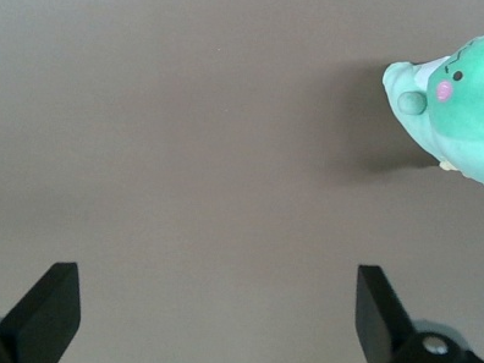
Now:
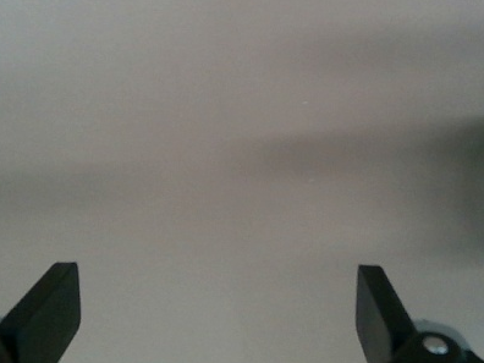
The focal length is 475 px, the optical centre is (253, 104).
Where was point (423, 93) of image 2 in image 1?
[307, 42]
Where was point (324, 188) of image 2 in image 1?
[236, 116]
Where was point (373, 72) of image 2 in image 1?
[268, 26]
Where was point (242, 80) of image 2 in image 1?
[172, 31]
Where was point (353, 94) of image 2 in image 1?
[255, 43]
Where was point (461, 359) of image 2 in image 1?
on the gripper
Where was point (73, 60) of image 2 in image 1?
[49, 16]
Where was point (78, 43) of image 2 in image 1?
[53, 4]
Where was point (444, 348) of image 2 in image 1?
on the gripper
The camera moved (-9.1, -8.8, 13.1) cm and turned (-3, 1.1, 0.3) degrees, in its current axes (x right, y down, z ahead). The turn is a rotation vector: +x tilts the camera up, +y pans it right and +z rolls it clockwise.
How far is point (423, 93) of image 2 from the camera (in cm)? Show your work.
Same point in image 1: (307, 42)
Lens distortion: small
Without the rotation = (307, 42) rotated by (3, -1.1, -0.3) degrees = (298, 16)
Shift in x = 298 - 423 = -125 px
Pixels from centre = 298 - 253 = 45 px
Depth = (focal length * move right - pixels from centre * move ahead) / shift = (475 * (-9.1) - 45 * 13.1) / (-125) = (-4322.5 - 589.5) / (-125) = -4912 / (-125) = 39.3 cm
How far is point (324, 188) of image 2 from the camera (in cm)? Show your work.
Same point in image 1: (236, 116)
Lens distortion: small
Without the rotation = (236, 116) rotated by (3, -1.1, -0.3) degrees = (227, 91)
Shift in x = 227 - 324 = -97 px
Pixels from centre = 227 - 253 = -26 px
Depth = (focal length * move right - pixels from centre * move ahead) / shift = (475 * (-9.1) - (-26) * 13.1) / (-97) = (-4322.5 - (-340.6)) / (-97) = -3981.9 / (-97) = 41.1 cm
